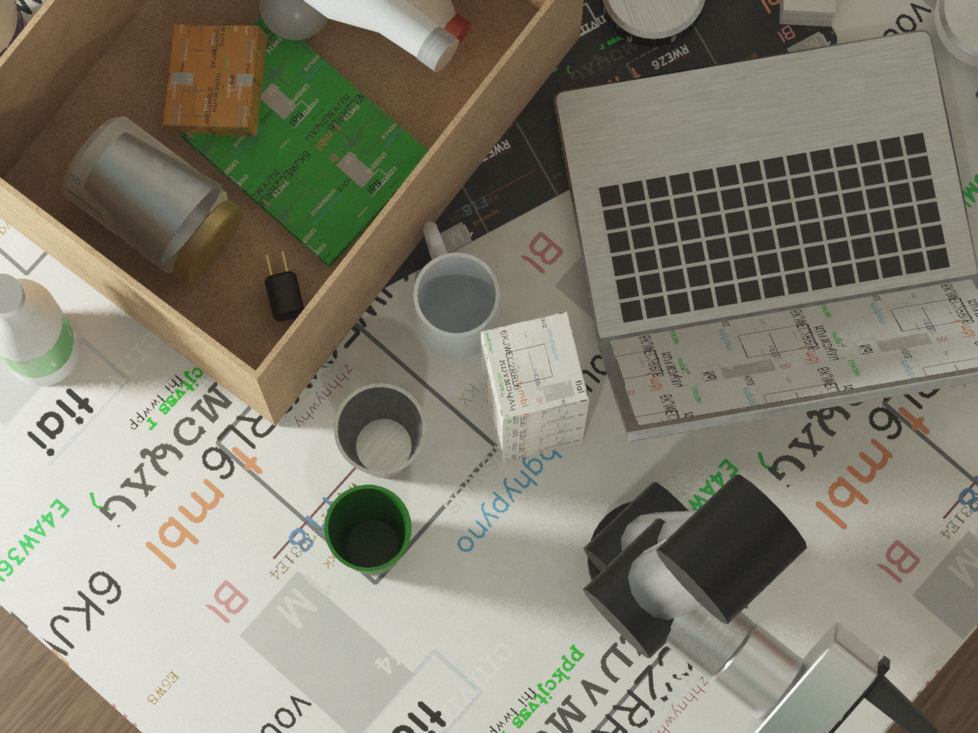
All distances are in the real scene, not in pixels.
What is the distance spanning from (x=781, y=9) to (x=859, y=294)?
0.780ft

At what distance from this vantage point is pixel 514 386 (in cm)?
255.9

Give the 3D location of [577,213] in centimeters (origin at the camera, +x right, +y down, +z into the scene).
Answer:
(7.0, -12.2, 278.6)

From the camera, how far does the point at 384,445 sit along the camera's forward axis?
2765 millimetres

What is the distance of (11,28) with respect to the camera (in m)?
2.660

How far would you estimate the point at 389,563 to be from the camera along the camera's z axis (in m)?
2.640

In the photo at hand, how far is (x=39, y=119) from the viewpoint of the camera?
9.115 ft

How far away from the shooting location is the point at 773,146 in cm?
279.6

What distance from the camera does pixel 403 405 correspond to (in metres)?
2.710

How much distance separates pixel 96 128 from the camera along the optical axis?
2.808 m

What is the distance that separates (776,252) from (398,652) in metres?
0.436

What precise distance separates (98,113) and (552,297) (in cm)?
39.4

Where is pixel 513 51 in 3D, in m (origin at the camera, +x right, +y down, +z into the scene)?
(0.018, -0.233, 2.595)

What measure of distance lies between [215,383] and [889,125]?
0.576 m
